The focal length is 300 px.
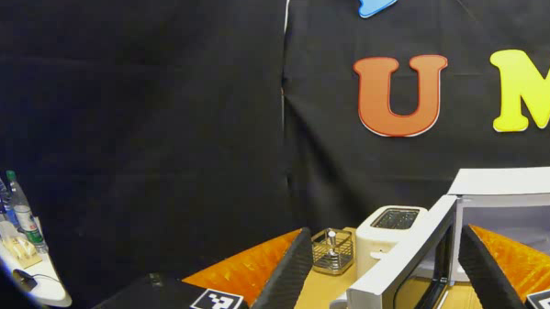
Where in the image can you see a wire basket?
(333, 250)

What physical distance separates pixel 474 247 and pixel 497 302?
0.137 feet

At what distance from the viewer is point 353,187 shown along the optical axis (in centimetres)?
90.9

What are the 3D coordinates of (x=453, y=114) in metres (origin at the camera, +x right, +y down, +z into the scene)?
(0.502, -0.123, 0.714)

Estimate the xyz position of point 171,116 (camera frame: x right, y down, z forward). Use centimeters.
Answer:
(-30.7, -10.4, 81.0)

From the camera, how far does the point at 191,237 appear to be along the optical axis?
33.90 inches

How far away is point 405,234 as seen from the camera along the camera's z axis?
0.45 metres

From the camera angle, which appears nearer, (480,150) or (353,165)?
(480,150)

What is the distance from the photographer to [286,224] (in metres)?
1.04

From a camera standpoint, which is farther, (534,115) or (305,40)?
(305,40)

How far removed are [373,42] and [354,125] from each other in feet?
1.04

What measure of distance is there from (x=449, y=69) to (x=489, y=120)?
0.22 m

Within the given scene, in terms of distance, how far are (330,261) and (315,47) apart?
768mm

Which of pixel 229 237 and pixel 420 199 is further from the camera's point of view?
pixel 229 237

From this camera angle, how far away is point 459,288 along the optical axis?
42.5cm

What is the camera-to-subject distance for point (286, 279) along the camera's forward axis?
12.0cm

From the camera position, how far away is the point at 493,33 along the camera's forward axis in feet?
1.99

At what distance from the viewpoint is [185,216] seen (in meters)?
0.85
